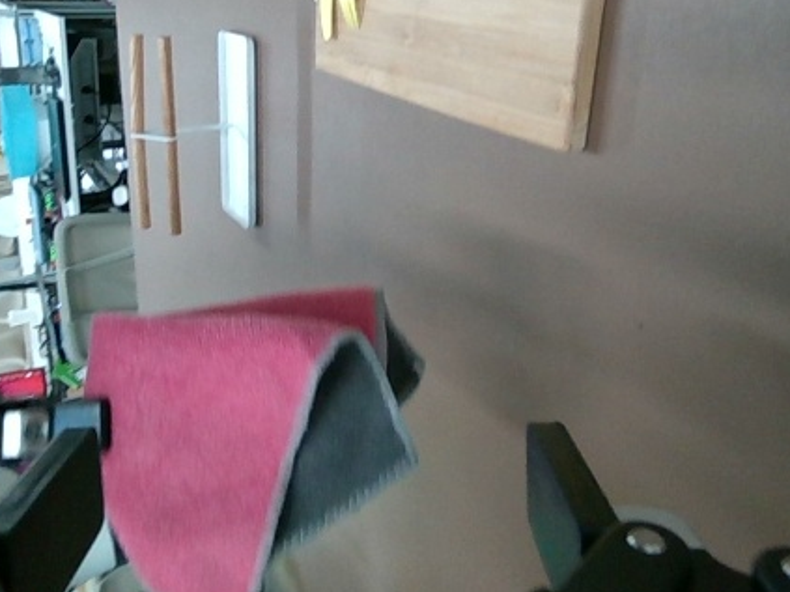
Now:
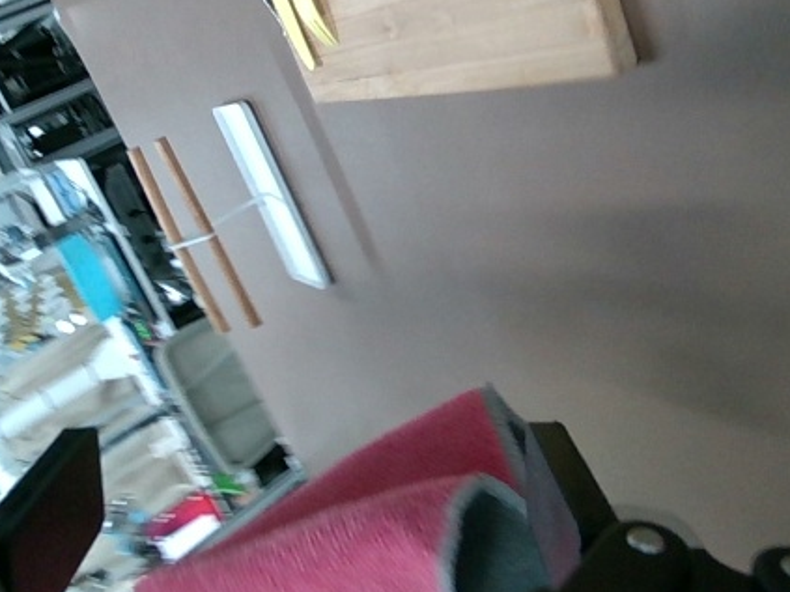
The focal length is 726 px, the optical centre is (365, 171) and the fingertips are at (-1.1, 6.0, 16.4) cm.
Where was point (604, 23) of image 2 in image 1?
[572, 108]
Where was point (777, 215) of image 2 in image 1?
[632, 303]
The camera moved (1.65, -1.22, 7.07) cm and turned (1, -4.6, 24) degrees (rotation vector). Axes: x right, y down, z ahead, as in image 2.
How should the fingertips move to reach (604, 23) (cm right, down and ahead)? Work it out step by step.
Match in image 1: (572, 108)
Lens distortion: small
Without the rotation = (572, 108) rotated by (-1, 4.6, -24) degrees = (592, 26)
Parallax in x = 592 - 604 = -12 px
Pixels from centre = 592 - 365 = 227 px
Depth = (focal length · move right - pixels from centre · move ahead) / parallax = (726 · 1.65 - 227 · 7.07) / (-12) = (1197.9 - 1604.89) / (-12) = -406.99 / (-12) = 33.9 cm
Right of the camera = (x - centre x) · depth / focal length = (604 - 365) · 33.9 / 726 = 11.2 cm
Down from the camera = (y - centre y) · depth / focal length = (23 - 171) · 33.9 / 726 = -6.9 cm
Offset = (right, down, depth) - fingertips = (11.2, -6.9, 33.9) - (-1.1, 6.0, 16.4) = (12.3, -12.9, 17.5) cm
Would closing now pinch that exact spot? no
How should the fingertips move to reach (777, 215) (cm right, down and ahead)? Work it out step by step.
Match in image 1: (632, 303)
Lens distortion: small
Without the rotation = (632, 303) rotated by (-1, 4.6, -24) degrees = (734, 184)
Parallax in x = 734 - 777 = -43 px
Pixels from centre = 734 - 365 = 369 px
Depth = (focal length · move right - pixels from centre · move ahead) / parallax = (726 · 1.65 - 369 · 7.07) / (-43) = (1197.9 - 2608.83) / (-43) = -1410.93 / (-43) = 32.8 cm
Right of the camera ≈ 18.9 cm
Down from the camera ≈ 2.0 cm
Offset = (right, down, depth) - fingertips = (18.9, 2.0, 32.8) - (-1.1, 6.0, 16.4) = (20.0, -4.0, 16.4) cm
Would closing now pinch that exact spot? no
